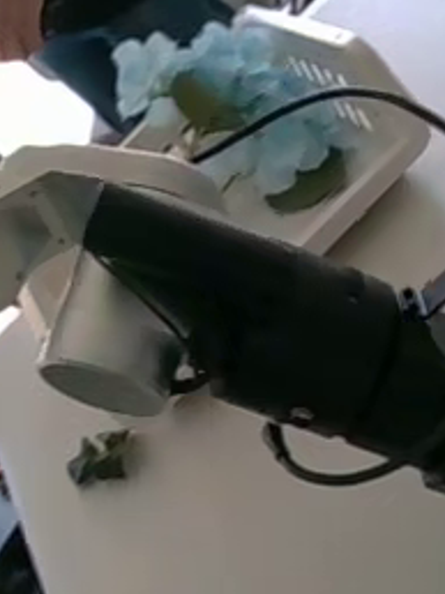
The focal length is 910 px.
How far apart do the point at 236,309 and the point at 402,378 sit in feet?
0.284

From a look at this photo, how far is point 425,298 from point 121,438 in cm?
41.9

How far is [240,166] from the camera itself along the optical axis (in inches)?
33.56

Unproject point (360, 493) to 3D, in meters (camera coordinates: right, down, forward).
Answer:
(0.093, 0.133, 0.600)

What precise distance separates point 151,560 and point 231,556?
8.3 centimetres

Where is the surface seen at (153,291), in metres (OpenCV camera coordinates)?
(-0.030, -0.002, 0.404)

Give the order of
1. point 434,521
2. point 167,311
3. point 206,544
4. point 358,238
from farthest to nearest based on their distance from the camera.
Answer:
point 358,238 > point 206,544 > point 434,521 > point 167,311

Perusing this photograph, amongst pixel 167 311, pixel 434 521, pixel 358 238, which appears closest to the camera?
pixel 167 311

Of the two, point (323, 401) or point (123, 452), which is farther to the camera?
point (123, 452)

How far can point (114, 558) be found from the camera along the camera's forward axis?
0.725m

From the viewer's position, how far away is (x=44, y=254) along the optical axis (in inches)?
19.44

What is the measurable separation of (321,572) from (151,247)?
0.950ft

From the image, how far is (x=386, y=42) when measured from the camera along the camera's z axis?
95.6cm

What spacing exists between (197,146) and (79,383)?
0.478 meters

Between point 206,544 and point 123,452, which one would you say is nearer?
point 206,544

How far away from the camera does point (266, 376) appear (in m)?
0.421

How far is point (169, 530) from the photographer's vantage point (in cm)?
70.2

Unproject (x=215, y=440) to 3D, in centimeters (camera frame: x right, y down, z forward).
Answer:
(-0.5, 11.8, 73.3)

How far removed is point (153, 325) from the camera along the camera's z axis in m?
0.422

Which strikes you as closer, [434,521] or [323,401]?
[323,401]

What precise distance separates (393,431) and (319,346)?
59 millimetres

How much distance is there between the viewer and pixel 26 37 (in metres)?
1.176

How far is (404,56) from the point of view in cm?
91.2
